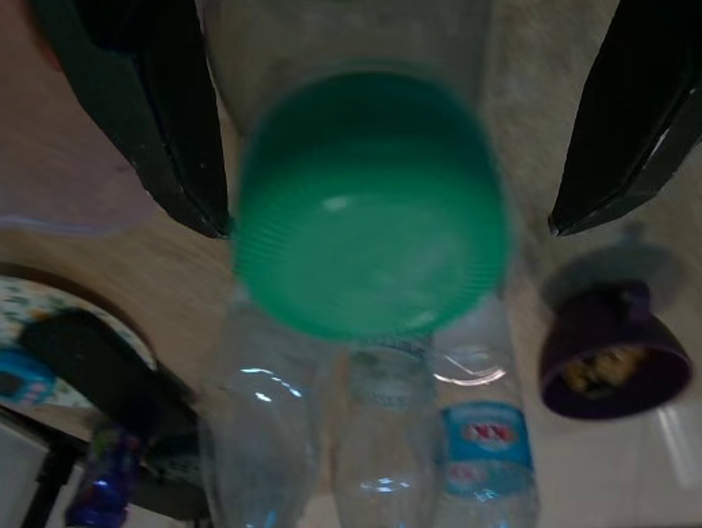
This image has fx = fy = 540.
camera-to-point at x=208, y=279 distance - 37.7 cm.
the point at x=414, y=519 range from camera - 23.6 cm.
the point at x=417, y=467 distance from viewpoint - 25.0 cm.
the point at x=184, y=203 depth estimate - 8.7 cm.
